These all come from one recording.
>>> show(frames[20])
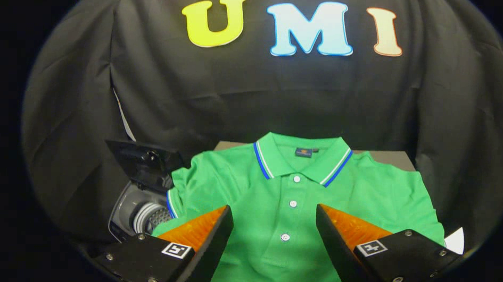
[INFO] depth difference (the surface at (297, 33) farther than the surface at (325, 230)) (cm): 47.1
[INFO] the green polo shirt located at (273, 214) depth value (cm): 19.9
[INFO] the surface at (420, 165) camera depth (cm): 53.3
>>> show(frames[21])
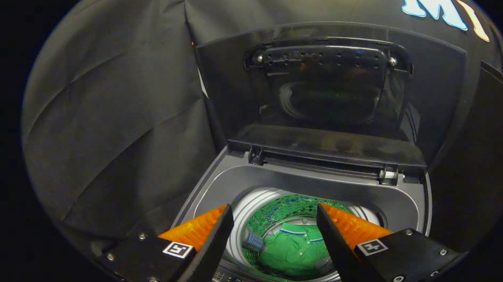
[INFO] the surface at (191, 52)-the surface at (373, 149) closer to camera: surface at (373, 149)
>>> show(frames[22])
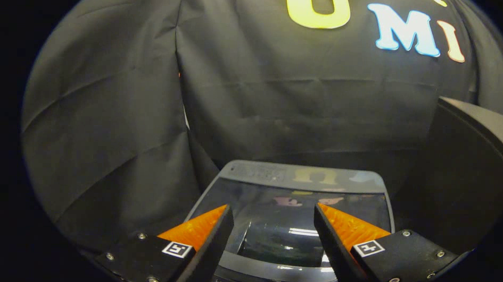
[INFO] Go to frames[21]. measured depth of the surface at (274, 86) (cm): 20.7
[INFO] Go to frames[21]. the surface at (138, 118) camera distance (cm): 51.0
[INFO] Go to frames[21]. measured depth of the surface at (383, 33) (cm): 10.3
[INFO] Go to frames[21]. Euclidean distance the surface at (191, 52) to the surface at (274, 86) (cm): 54.3
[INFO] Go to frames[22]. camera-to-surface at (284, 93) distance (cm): 69.5
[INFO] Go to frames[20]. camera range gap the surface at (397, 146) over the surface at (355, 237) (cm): 64.9
